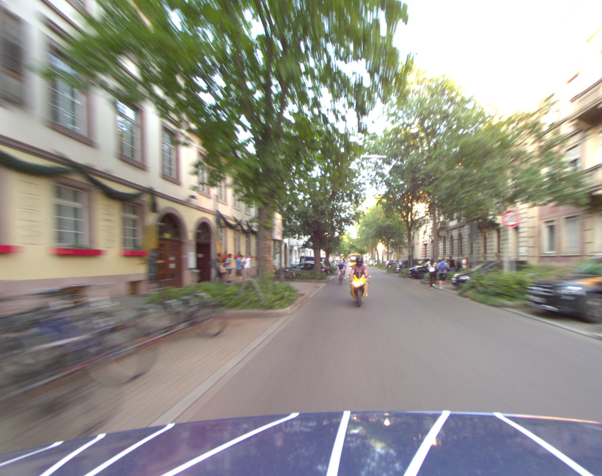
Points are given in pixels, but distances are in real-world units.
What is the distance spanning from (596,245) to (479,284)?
6.58 metres

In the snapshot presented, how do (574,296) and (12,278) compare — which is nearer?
(574,296)

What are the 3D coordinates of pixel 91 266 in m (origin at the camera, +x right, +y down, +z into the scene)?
(-6.63, 1.02, 10.76)

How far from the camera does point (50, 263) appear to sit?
9495 mm

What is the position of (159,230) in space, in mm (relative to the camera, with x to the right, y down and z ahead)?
(-7028, -287, 16640)

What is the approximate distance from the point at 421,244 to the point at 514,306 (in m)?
38.6

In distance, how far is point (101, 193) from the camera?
36.2ft

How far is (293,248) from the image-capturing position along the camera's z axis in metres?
42.9

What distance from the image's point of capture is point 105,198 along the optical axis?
37.0 ft

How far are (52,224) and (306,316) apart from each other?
7664 mm

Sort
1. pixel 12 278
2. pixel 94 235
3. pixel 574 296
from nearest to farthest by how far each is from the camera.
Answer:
pixel 574 296
pixel 12 278
pixel 94 235

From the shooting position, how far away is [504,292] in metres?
8.46

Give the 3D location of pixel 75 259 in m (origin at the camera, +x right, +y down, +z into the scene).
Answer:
(-6.54, 0.72, 9.95)

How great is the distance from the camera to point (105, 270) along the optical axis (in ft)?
37.0

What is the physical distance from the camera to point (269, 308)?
8.60 m

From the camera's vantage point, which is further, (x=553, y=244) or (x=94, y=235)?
(x=553, y=244)

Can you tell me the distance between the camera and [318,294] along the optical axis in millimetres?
14667

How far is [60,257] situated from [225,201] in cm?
1218

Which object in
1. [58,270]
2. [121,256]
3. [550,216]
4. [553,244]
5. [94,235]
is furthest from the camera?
[553,244]

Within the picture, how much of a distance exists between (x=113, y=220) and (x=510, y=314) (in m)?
13.7

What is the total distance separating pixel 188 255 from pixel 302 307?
8277 millimetres

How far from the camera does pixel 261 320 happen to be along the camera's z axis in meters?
8.13

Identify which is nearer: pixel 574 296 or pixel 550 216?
pixel 574 296
